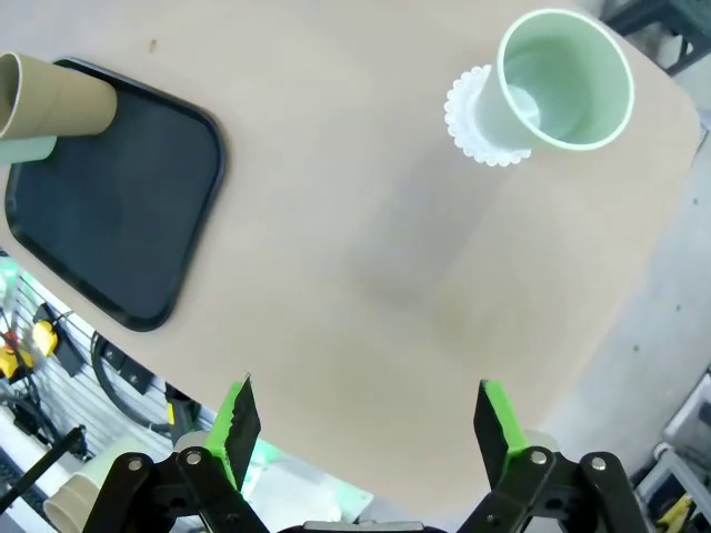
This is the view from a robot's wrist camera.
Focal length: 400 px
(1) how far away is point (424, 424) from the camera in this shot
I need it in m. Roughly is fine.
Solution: Its depth is about 0.42 metres.
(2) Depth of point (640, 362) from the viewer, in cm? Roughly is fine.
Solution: Close to 124 centimetres.
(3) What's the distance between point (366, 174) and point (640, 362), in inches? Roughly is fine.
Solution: It comes to 57 inches.
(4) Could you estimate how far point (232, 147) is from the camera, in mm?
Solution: About 373 millimetres from the camera.
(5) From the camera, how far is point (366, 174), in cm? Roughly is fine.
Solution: Point (366, 174) sits about 37 centimetres away.
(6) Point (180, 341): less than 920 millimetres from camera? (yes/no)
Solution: yes
